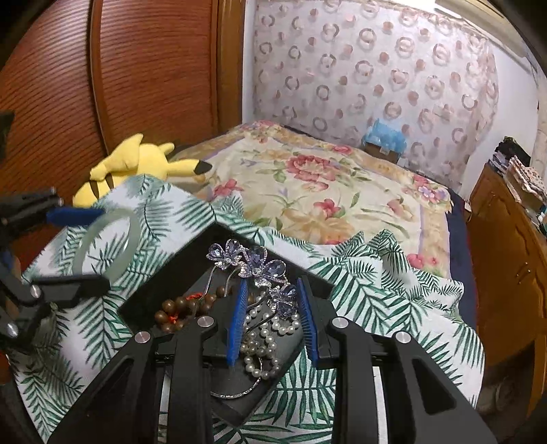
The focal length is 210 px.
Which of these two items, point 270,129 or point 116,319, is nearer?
point 116,319

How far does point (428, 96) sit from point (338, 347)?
1945 mm

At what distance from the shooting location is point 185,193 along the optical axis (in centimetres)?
32.3

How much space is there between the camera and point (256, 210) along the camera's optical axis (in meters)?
0.71

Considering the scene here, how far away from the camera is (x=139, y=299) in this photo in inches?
5.71

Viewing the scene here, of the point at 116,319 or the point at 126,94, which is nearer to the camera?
the point at 116,319

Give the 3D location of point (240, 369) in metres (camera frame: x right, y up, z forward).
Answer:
(-0.027, -0.118, 0.149)

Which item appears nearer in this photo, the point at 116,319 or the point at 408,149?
the point at 116,319

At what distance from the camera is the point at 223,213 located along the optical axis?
29.1 centimetres

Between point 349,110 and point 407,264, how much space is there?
63.77 inches

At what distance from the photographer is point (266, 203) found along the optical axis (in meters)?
0.74

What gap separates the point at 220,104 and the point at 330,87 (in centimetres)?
101.6

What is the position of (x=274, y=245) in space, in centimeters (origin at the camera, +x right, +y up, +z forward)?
(0.2, -1.8, 25.2)

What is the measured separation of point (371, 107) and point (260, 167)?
126.8 cm

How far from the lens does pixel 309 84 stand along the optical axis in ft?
5.10

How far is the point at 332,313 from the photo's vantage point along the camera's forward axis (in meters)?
0.09

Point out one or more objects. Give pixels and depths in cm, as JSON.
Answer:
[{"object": "yellow plush toy", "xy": [137, 167], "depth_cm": 56.4}, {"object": "floral bedspread", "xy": [307, 192], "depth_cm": 82.2}, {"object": "purple crystal brooch", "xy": [253, 265], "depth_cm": 12.5}]

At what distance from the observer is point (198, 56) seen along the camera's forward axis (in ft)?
2.62
